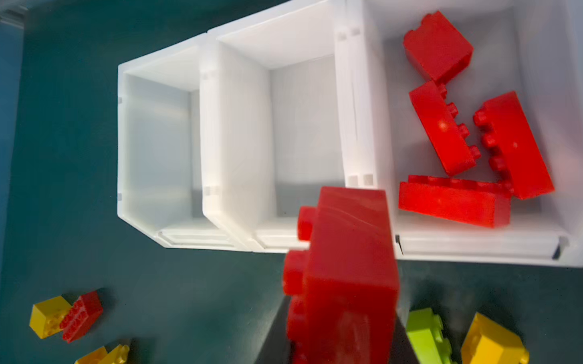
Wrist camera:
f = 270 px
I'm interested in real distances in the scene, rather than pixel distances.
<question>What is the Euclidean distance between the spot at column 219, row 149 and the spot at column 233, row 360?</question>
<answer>22.5 cm</answer>
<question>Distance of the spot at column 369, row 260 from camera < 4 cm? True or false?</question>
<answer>False</answer>
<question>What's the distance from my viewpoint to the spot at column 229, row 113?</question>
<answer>23.0 cm</answer>
